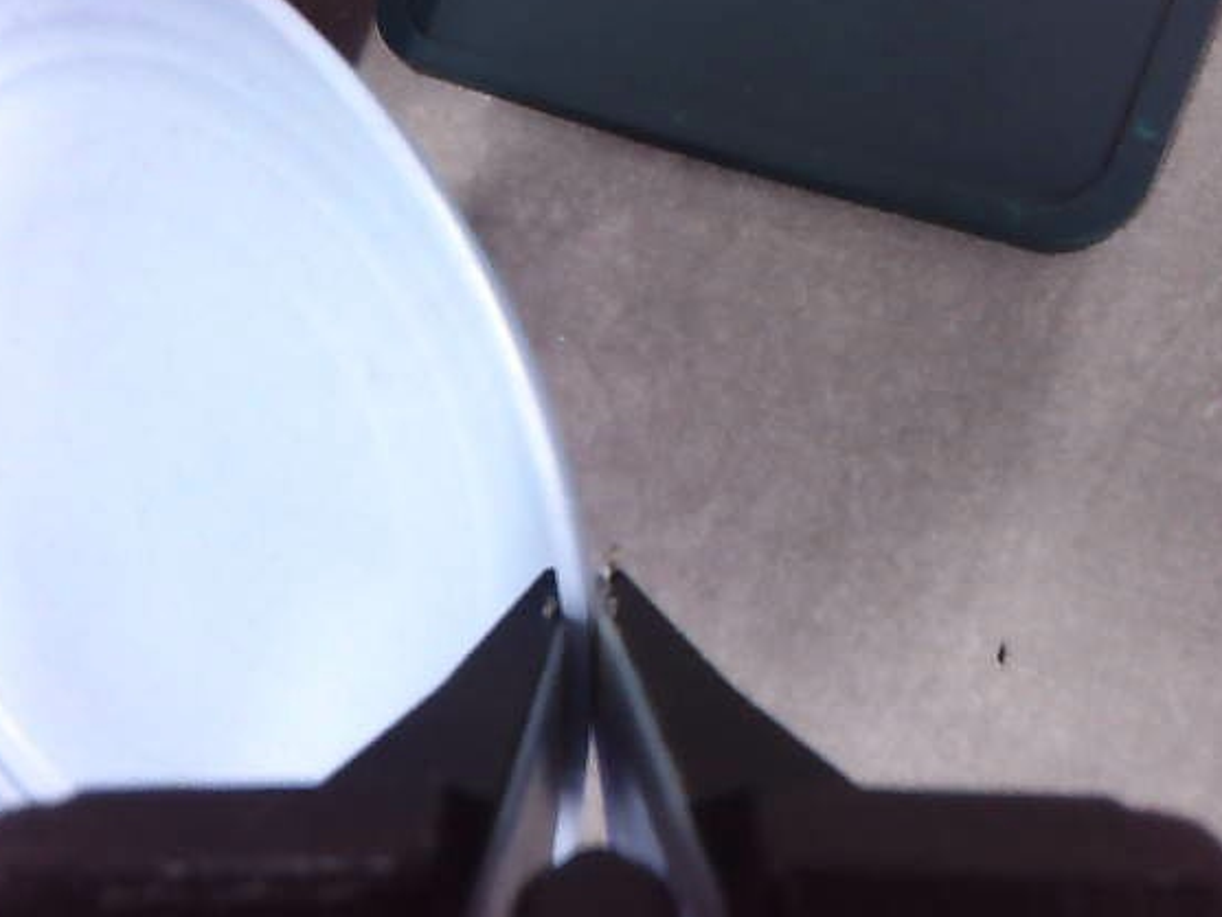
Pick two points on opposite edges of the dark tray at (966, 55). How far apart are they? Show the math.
Actual size: about 24.9 cm
Edges: (417, 65), (1194, 65)
Size in the image = 1194 - 417 = 777 px
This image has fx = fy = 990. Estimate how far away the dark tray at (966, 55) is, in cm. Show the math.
Depth = focal length * actual size / size in the image = 990 * 24.9 / 777 = 31.7 cm
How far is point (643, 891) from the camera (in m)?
0.067
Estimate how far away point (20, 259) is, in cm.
17.6
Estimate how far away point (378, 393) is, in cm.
15.6
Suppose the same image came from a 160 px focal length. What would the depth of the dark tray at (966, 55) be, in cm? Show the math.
Depth = focal length * actual size / size in the image = 160 * 24.9 / 777 = 5.1 cm
